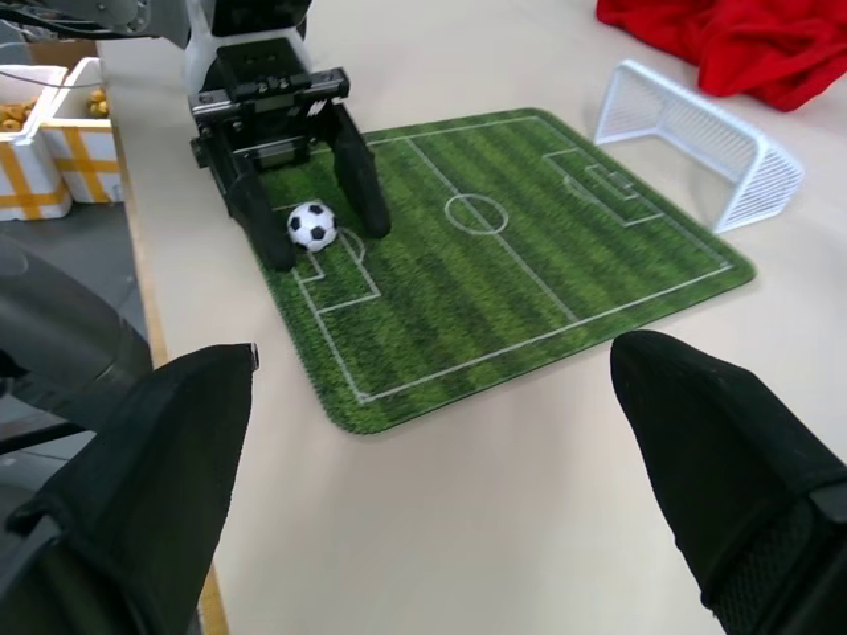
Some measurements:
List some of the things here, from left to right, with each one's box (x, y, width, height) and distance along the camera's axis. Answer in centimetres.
1. white foam box: [41, 57, 82, 145], 128.2 cm
2. green soccer field mat: [263, 110, 491, 323], 27.1 cm
3. black and white ball: [289, 201, 48, 52], 24.6 cm
4. white toy soccer goal: [594, 60, 209, 173], 30.1 cm
5. red cloth: [597, 0, 250, 111], 43.6 cm

